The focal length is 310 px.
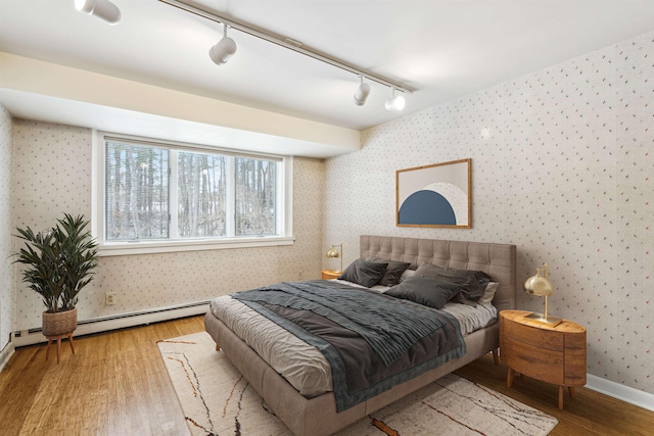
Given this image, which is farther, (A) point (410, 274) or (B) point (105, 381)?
(A) point (410, 274)

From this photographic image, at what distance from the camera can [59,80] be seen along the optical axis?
262 centimetres

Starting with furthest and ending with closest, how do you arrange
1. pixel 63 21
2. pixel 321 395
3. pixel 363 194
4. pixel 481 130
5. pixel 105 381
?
pixel 363 194 > pixel 481 130 > pixel 105 381 > pixel 63 21 > pixel 321 395

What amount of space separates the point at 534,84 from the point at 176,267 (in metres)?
4.56

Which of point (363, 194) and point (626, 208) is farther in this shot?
point (363, 194)

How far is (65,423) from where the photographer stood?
2020 mm

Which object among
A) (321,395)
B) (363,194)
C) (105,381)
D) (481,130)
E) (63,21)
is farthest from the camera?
(363,194)

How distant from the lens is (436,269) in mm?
3164

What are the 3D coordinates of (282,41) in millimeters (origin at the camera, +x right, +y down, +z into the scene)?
(-331, -1317, 2287)

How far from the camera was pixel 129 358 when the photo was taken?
9.70ft

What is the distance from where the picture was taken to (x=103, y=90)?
9.12 ft

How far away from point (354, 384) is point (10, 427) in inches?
87.6

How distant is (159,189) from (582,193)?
4.65 m

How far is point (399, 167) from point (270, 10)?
2571 millimetres

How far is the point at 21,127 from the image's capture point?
10.5 feet

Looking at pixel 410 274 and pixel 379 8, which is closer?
pixel 379 8

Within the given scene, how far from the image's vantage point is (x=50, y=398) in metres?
2.29

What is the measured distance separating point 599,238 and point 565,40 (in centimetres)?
156

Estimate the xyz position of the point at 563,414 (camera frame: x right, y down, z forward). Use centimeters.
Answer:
(165, 137, 214)

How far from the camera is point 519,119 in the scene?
2.93 meters

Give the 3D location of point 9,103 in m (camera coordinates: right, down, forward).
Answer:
(-2.85, -1.03, 2.76)

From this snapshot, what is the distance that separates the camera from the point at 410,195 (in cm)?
390

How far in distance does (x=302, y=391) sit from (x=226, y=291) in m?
3.19
